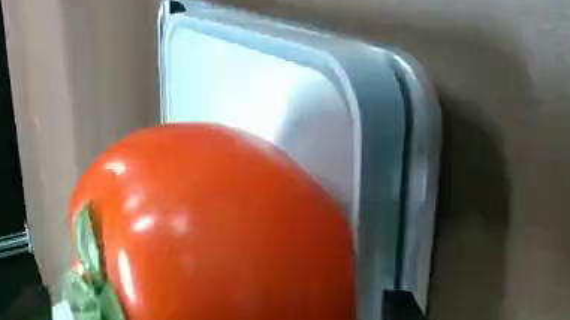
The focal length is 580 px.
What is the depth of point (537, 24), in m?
0.137
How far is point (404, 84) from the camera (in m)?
0.151
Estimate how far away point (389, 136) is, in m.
0.147
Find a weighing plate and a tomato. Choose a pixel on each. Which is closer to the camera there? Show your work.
Weighing plate: pixel (347, 105), depth ≈ 15.0 cm
Tomato: pixel (225, 244), depth ≈ 12.7 cm
Compare the depths: 12.7 < 15.0
Closer to the camera: tomato
